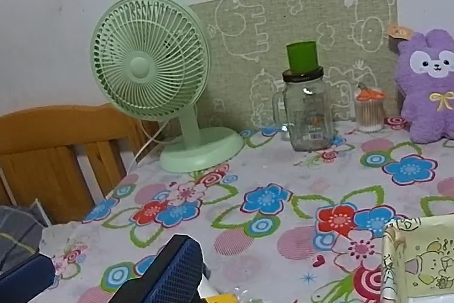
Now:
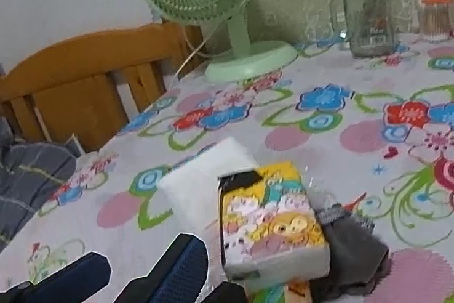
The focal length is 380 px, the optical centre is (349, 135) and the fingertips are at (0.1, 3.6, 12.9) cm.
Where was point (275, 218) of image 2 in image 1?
out of view
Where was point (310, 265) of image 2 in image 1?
out of view
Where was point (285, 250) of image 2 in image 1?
out of view
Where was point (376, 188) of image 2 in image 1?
[305, 295]
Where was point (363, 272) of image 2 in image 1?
out of view
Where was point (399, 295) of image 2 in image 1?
out of view
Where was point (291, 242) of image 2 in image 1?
out of view
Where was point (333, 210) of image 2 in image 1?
out of view
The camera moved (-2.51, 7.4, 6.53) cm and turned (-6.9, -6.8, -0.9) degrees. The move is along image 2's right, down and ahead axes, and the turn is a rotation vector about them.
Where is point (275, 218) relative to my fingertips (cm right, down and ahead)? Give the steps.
In image 1: out of view, so can't triangulate
Estimated depth ≈ 18.4 cm
Right of the camera ≈ -3.7 cm
Down from the camera ≈ 4.2 cm
From the fingertips = (right, down, depth) - fingertips = (-3.7, 4.2, 18.4) - (0.1, 3.6, 12.9) = (-3.8, 0.6, 5.5) cm
Between the fingers? no
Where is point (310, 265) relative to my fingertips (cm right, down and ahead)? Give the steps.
In image 1: out of view, so can't triangulate
Estimated depth ≈ 17.7 cm
Right of the camera ≈ -1.9 cm
Down from the camera ≈ 6.3 cm
From the fingertips = (right, down, depth) - fingertips = (-1.9, 6.3, 17.7) - (0.1, 3.6, 12.9) = (-2.0, 2.7, 4.8) cm
Between the fingers? no
